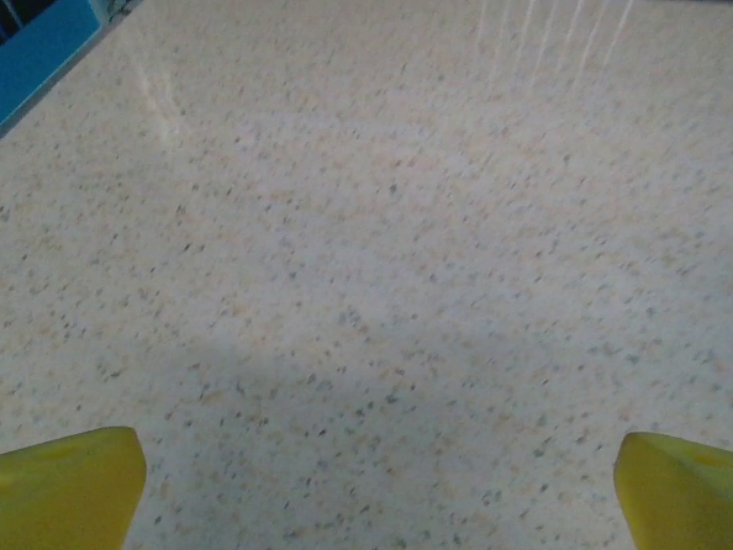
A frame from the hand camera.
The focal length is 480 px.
the depth at the spot at pixel (107, 546), in meters? -> 0.083 m.
If I drew a straight line from the spot at pixel (220, 447) to the spot at pixel (537, 352), how long would it be, in meters? -> 0.122 m.
Give the depth of the spot at pixel (537, 352) relative to the camera. (in meters) -> 0.185 m.
Is the separation between the spot at pixel (9, 412) and the camera under 0.35 m? Answer yes or no. -> Yes.
Which is the far one, the spot at pixel (20, 507) or the spot at pixel (555, 144)? -> The spot at pixel (555, 144).
